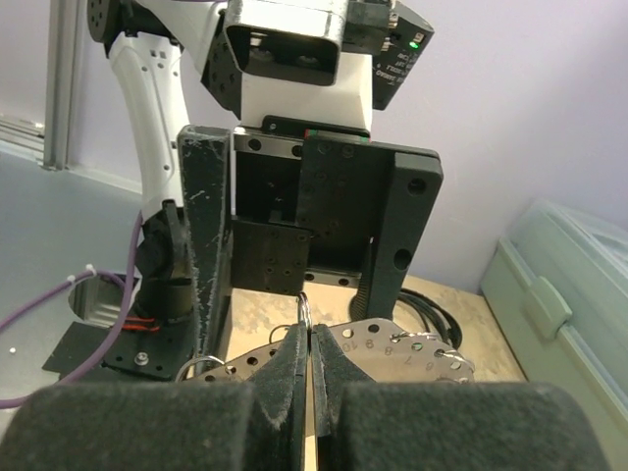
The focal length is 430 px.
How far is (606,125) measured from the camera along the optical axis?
2.289ft

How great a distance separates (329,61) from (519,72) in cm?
61.9

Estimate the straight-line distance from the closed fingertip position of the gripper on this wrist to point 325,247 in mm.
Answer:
72

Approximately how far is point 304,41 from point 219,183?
0.217ft

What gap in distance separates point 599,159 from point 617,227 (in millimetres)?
136

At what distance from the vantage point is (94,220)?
1.979 ft

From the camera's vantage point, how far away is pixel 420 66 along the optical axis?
65.2 cm

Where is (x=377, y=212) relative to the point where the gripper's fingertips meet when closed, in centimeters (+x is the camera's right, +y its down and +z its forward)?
(3.1, -3.9, 5.3)

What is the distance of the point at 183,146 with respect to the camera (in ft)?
0.578

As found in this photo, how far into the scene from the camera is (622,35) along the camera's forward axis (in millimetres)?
632

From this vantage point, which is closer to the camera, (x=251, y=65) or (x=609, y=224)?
(x=251, y=65)

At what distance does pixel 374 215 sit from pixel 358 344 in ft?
0.223

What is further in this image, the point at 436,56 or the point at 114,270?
the point at 436,56

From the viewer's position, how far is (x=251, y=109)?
189 mm

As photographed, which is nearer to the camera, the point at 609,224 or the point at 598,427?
the point at 598,427

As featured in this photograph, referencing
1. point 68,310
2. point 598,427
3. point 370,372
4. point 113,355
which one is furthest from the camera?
point 598,427

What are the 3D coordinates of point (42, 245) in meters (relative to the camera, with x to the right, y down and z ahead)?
(-0.338, 0.013, 0.528)

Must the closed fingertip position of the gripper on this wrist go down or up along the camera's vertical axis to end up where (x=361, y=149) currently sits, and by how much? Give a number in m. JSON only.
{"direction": "up", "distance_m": 0.065}

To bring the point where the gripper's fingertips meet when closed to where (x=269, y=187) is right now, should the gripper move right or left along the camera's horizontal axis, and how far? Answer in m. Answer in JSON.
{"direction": "left", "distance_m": 0.020}

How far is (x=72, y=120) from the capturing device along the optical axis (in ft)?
2.176

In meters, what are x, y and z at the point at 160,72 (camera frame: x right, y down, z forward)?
(-0.158, -0.168, 0.440)

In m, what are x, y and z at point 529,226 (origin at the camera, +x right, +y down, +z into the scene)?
(0.384, -0.017, 0.756)

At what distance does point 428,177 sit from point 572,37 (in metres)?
0.633

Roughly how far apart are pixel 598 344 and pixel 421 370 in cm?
50.6

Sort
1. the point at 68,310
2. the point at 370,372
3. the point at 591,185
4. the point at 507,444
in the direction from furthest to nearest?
the point at 591,185 > the point at 68,310 > the point at 370,372 > the point at 507,444

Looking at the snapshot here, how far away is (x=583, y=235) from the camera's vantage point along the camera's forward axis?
638 millimetres

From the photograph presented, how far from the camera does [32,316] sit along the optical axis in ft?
1.435
